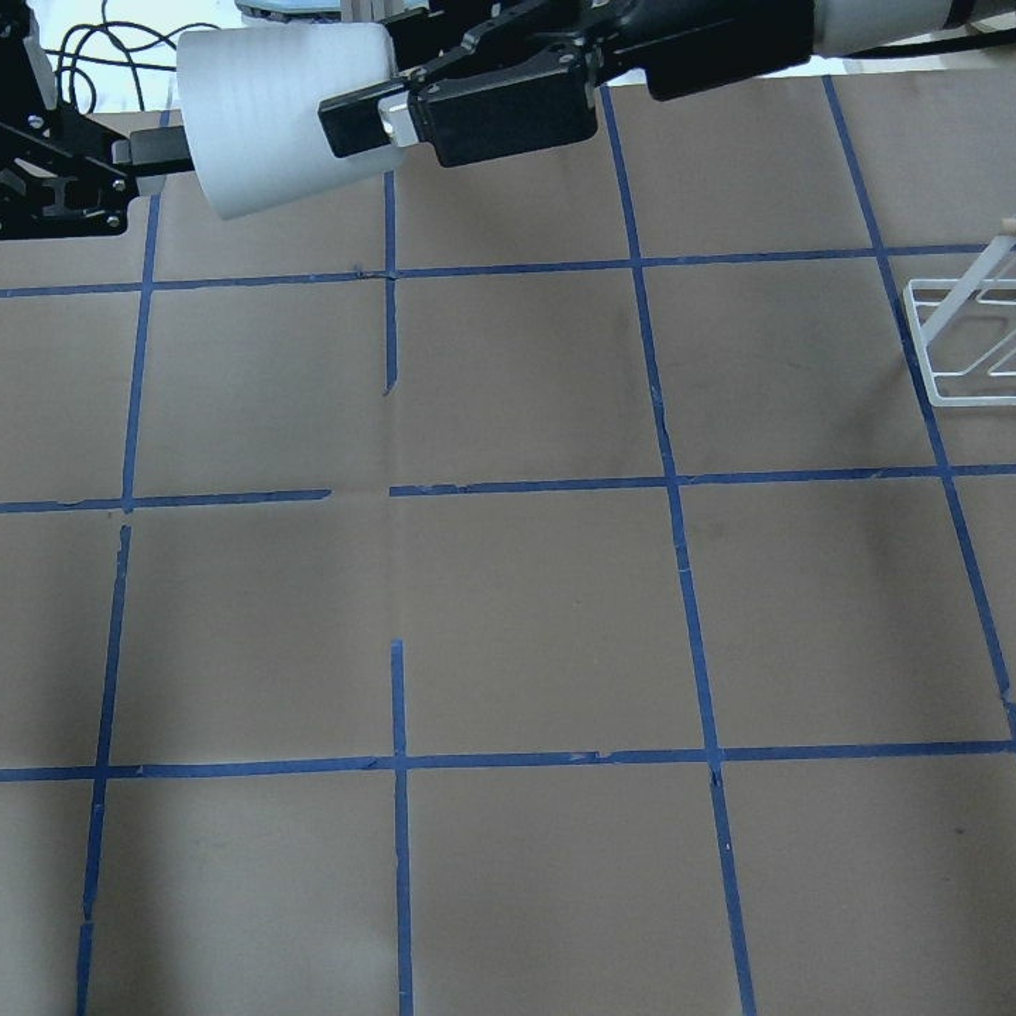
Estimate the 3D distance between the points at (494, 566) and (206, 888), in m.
0.347
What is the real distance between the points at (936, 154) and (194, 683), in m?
0.900
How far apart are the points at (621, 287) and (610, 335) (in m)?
0.053
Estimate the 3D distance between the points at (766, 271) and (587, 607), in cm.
39.1
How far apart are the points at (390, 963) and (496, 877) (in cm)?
10.0
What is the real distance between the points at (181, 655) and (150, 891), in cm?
18.6
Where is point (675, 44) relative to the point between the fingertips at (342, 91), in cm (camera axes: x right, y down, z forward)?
11.8, 1.2, -6.8
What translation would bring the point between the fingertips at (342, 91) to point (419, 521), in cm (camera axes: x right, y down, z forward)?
5.4, 18.6, 45.7
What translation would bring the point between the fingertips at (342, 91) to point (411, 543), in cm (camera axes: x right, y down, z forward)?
4.7, 20.6, 45.0
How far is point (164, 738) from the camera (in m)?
0.801
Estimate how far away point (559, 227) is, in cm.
99.3
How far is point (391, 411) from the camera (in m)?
0.915
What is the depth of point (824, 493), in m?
0.861
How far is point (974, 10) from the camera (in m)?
0.335
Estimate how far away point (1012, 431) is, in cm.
87.2
